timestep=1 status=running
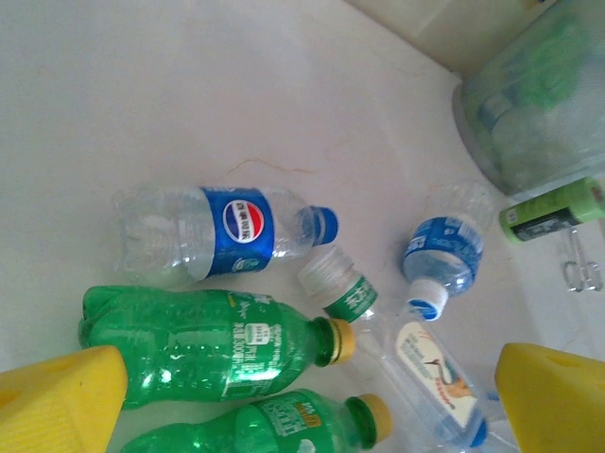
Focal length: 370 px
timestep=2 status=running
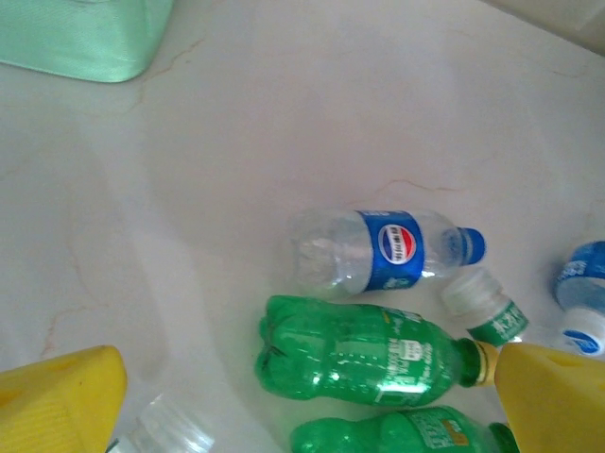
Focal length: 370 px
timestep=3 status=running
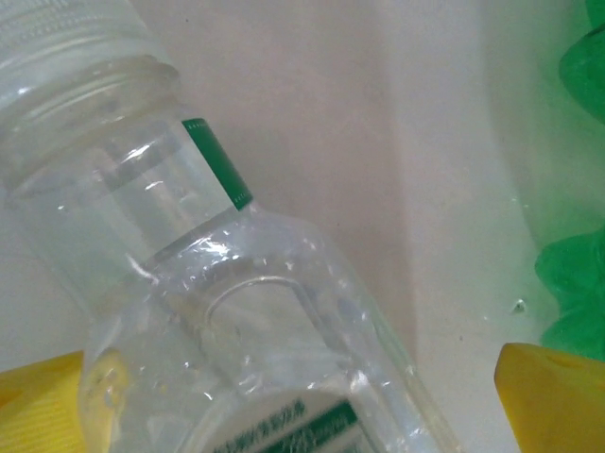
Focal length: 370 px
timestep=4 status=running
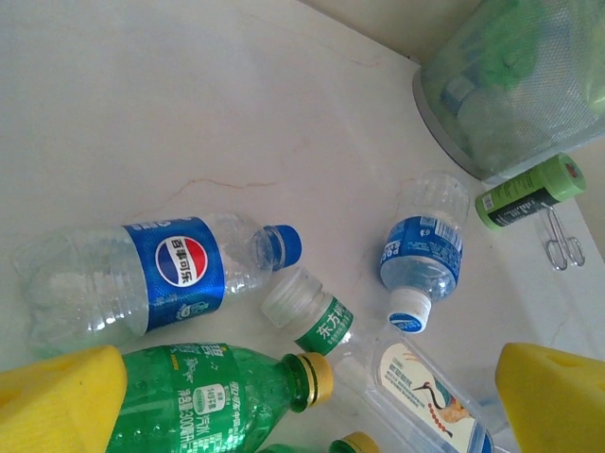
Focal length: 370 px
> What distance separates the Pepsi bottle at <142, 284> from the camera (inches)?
approximately 6.7 in
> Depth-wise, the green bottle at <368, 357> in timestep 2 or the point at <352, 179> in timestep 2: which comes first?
the green bottle at <368, 357> in timestep 2
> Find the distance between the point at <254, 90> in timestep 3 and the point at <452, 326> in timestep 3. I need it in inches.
approximately 3.9 in
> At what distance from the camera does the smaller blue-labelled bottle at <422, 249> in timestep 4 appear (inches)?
approximately 11.4 in
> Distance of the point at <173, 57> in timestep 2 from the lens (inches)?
approximately 12.2 in
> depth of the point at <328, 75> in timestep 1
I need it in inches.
approximately 16.0 in
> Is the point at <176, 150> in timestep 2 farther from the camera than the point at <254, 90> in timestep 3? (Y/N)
Y
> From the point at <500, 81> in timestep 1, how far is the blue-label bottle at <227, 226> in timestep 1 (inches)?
approximately 17.0 in
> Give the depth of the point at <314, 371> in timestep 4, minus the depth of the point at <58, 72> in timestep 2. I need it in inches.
-2.3 in
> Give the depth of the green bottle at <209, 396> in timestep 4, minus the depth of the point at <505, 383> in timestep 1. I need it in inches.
2.8 in
